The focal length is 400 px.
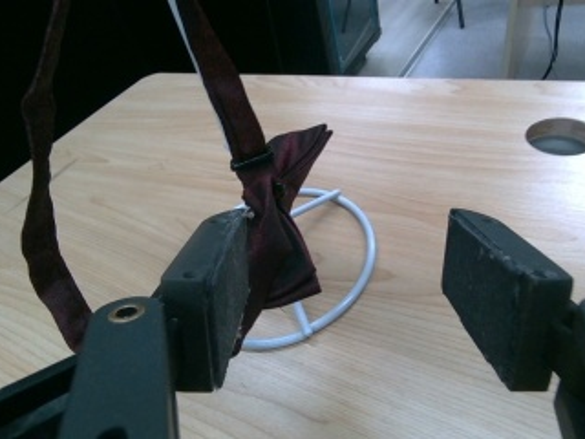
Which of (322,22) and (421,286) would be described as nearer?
(421,286)

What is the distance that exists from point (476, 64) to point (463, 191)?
166.6 centimetres

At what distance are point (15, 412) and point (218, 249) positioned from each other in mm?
41

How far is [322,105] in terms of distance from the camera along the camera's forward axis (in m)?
0.41

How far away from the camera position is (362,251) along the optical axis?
26.3cm

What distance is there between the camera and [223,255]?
0.268ft

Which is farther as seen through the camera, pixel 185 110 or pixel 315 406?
pixel 185 110

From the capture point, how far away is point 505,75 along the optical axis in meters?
1.36

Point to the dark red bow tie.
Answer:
(282,227)

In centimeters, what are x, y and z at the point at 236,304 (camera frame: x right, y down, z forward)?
(-1.2, 1.9, 8.9)

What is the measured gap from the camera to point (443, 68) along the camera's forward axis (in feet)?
5.60

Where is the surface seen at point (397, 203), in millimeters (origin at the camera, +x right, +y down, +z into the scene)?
(77, -11, 285)

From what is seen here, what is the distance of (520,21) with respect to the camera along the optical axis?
1275 mm

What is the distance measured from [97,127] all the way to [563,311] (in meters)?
0.55

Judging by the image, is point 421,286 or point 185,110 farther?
point 185,110

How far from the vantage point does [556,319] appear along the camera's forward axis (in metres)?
0.07

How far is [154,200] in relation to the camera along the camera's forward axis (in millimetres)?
368

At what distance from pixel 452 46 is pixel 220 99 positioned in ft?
6.61
